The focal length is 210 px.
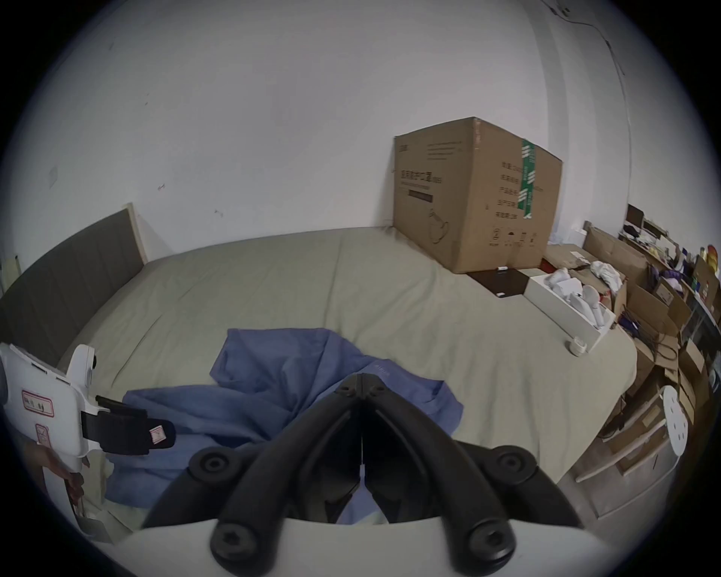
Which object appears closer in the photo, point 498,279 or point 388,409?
point 388,409

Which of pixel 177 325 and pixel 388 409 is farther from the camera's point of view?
pixel 177 325

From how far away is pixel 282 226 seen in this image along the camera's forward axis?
1.001 m

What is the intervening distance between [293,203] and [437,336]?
902mm

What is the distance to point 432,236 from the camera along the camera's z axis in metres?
0.761

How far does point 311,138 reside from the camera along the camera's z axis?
0.828 metres

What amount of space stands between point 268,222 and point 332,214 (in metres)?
0.331

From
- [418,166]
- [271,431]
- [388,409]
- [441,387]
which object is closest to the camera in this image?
[388,409]

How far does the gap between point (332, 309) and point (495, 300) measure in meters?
0.436

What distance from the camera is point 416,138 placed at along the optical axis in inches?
28.51

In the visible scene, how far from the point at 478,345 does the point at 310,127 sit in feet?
3.524

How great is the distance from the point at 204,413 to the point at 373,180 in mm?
1111

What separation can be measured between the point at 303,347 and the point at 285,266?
38.5cm

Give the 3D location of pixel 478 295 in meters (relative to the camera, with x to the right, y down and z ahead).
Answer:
(0.328, 0.018, 0.534)

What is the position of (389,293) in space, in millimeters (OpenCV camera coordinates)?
(72, 12, 531)

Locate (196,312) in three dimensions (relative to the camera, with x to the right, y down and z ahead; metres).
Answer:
(-0.429, 0.062, 0.449)

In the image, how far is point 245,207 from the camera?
0.905 meters

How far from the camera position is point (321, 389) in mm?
286

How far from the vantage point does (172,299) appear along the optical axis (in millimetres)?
493

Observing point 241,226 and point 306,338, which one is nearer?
point 306,338

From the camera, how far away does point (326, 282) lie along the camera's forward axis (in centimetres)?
58.1

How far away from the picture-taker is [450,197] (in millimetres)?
607

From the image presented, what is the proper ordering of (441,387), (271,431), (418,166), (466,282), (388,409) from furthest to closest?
(418,166)
(466,282)
(441,387)
(271,431)
(388,409)
